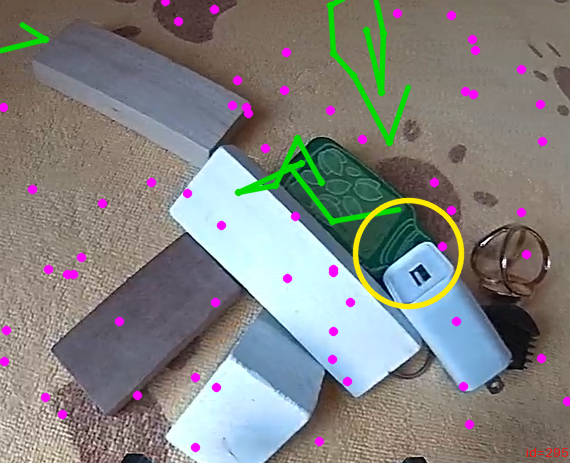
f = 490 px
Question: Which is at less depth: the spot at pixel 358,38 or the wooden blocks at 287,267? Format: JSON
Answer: {"value": "wooden blocks at 287,267"}

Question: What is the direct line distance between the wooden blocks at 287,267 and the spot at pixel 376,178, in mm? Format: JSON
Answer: {"value_mm": 55}

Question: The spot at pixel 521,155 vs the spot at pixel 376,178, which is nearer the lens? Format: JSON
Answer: {"value": "spot at pixel 376,178"}

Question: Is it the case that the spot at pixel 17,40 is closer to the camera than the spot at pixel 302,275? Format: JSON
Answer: {"value": false}

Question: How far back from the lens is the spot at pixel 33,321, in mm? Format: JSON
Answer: {"value_mm": 150}

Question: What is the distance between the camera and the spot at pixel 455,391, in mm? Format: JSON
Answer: {"value_mm": 177}

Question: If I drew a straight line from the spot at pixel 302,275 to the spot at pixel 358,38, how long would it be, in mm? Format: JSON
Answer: {"value_mm": 149}

